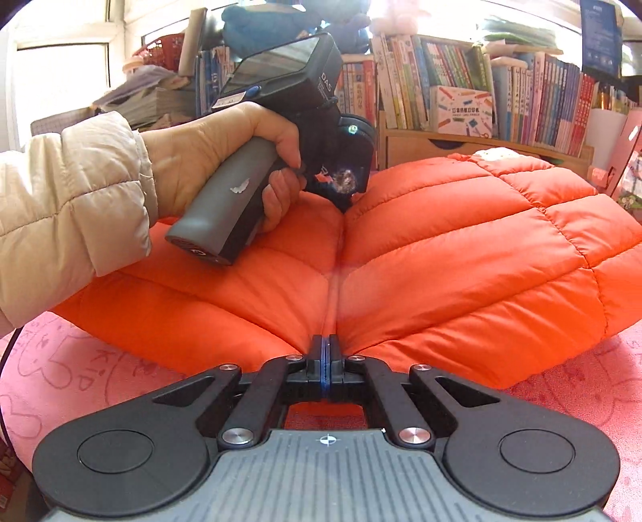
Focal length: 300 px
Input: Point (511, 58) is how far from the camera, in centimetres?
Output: 40.2 cm
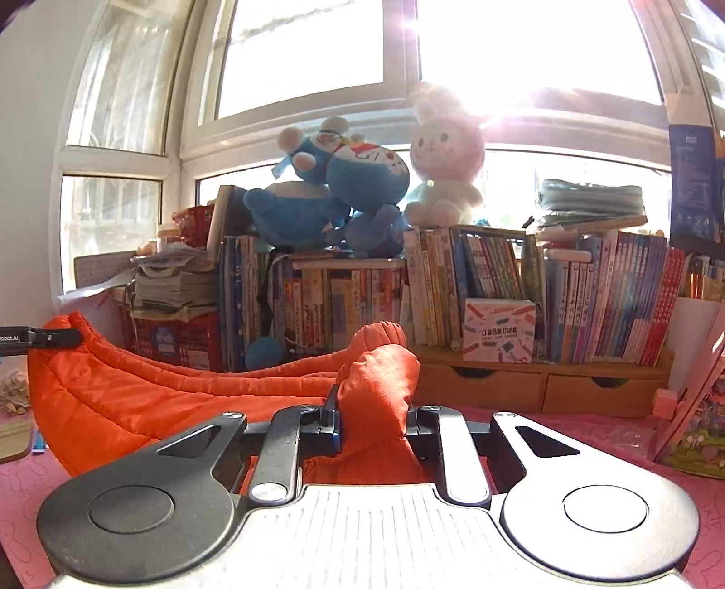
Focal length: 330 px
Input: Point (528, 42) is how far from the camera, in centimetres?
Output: 52.1 cm
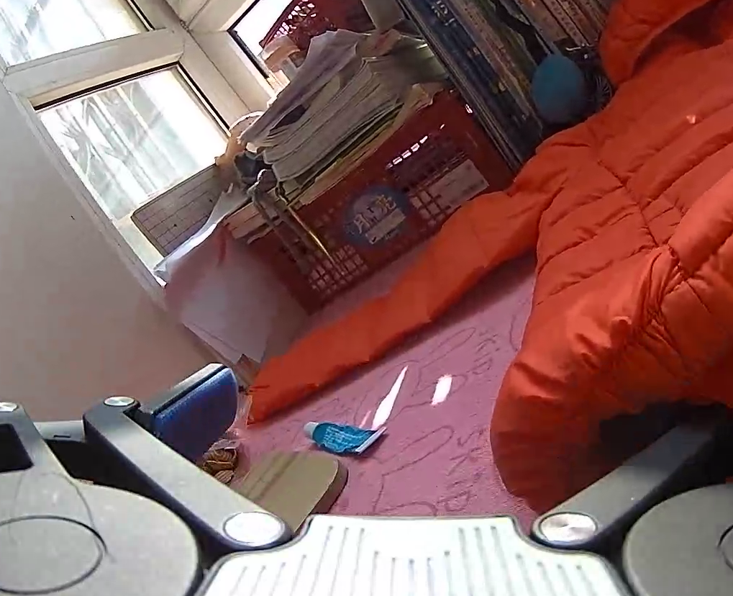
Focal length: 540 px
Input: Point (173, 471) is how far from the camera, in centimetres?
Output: 7.8 cm
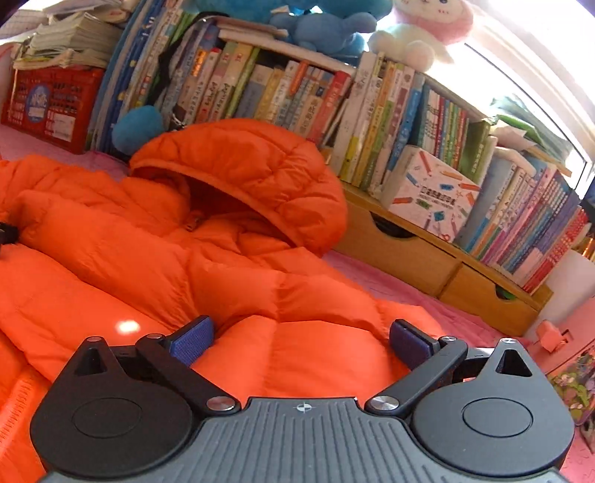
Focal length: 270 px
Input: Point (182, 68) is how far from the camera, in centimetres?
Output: 29.9 cm
